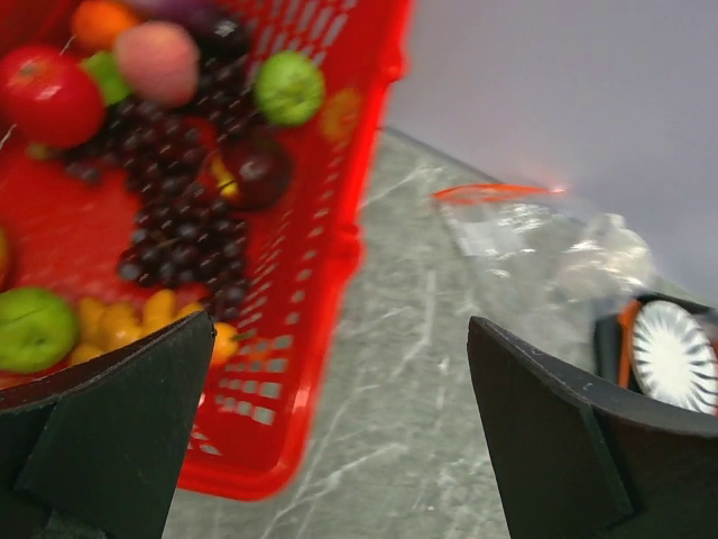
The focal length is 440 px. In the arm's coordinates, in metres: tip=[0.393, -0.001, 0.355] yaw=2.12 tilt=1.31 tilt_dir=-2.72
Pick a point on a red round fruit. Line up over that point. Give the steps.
Red round fruit: at (51, 98)
Going straight down, the gripper lands at: (236, 393)
Gap right in the image ≈ -0.172 m
Gap up in the image ≈ 0.224 m
Image right, in the arm's axes = (cos(yaw), sin(yaw)) = (cos(2.12), sin(2.12)) = (-0.522, 0.853)
Image up, in the arm's axes = (-sin(yaw), cos(yaw)) = (-0.853, -0.522)
Move = gap right × image right + gap up × image up = -0.172 × (-0.522, 0.853) + 0.224 × (-0.853, -0.522) = (-0.101, -0.264) m
Target = tip + move = (0.393, -0.001) + (-0.101, -0.264) = (0.292, -0.265) m
Distance to move = √((-0.101)² + (-0.264)²) = 0.283 m
Already lined up (within 0.02 m)? 0.283 ≥ 0.02, so no
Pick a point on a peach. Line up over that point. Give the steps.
Peach: at (155, 53)
Going straight down, the gripper lands at: (236, 393)
Gap right in the image ≈ -0.107 m
Gap up in the image ≈ 0.298 m
Image right, in the arm's axes = (cos(yaw), sin(yaw)) = (cos(2.12), sin(2.12)) = (-0.522, 0.853)
Image up, in the arm's axes = (-sin(yaw), cos(yaw)) = (-0.853, -0.522)
Move = gap right × image right + gap up × image up = -0.107 × (-0.522, 0.853) + 0.298 × (-0.853, -0.522) = (-0.198, -0.247) m
Target = tip + move = (0.393, -0.001) + (-0.198, -0.247) = (0.195, -0.248) m
Distance to move = √((-0.198)² + (-0.247)²) = 0.317 m
Already lined up (within 0.02 m)? 0.317 ≥ 0.02, so no
